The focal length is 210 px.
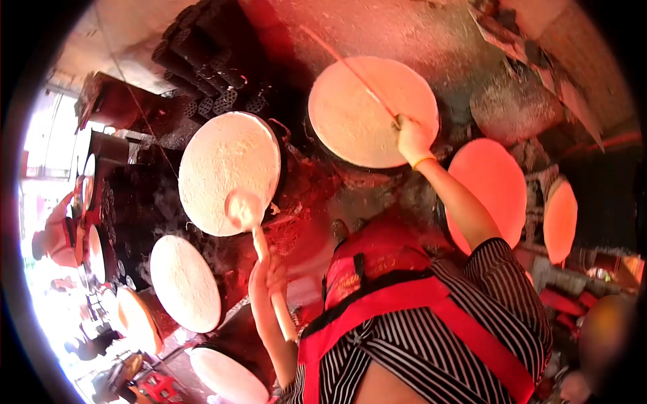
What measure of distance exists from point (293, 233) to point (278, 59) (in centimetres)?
111.5

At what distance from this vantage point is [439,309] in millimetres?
204

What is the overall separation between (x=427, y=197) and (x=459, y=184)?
31.9cm

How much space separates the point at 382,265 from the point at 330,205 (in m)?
0.95

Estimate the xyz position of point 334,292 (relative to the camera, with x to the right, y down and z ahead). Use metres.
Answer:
(-0.004, 0.203, 0.467)

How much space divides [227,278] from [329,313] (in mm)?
525

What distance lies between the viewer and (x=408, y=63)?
91.3cm

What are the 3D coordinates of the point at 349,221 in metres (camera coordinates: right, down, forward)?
(0.090, 0.098, 1.397)

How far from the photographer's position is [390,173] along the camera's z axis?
56.1 centimetres

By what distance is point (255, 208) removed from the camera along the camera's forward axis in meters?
0.42

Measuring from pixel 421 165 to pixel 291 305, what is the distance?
1.35 metres

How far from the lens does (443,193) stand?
0.37 m

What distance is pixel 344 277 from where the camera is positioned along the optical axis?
19.15 inches

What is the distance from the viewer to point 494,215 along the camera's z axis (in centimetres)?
49.8

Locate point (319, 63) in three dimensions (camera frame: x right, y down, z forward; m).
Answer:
(-0.106, -0.907, 1.078)

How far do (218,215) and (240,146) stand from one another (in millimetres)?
210

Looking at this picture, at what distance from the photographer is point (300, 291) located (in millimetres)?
1397

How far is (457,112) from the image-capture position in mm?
1240
